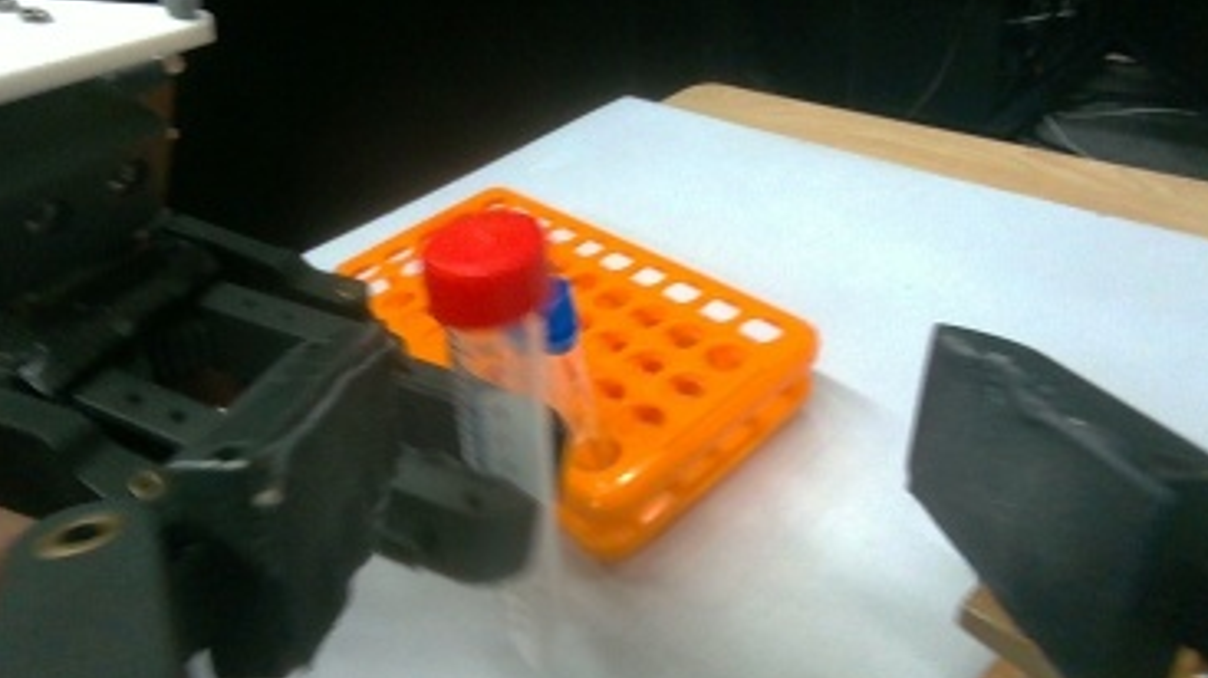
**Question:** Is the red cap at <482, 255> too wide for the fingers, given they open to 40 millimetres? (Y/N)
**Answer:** N

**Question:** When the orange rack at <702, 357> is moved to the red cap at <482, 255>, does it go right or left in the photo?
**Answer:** left

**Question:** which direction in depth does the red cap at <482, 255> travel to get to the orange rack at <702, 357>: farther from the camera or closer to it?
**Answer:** farther

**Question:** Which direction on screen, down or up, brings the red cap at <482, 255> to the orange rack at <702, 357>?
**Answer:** down

